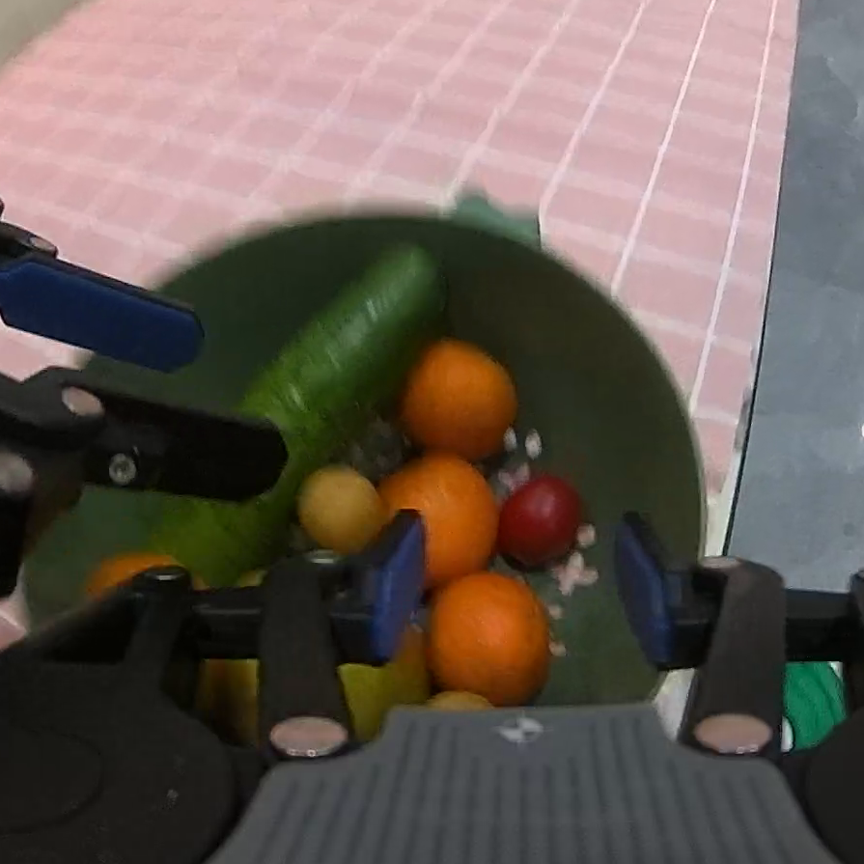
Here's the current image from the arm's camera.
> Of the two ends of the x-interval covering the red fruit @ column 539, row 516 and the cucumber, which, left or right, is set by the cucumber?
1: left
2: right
1
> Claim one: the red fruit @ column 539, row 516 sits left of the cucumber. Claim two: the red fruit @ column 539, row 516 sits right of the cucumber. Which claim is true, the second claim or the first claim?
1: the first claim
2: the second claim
2
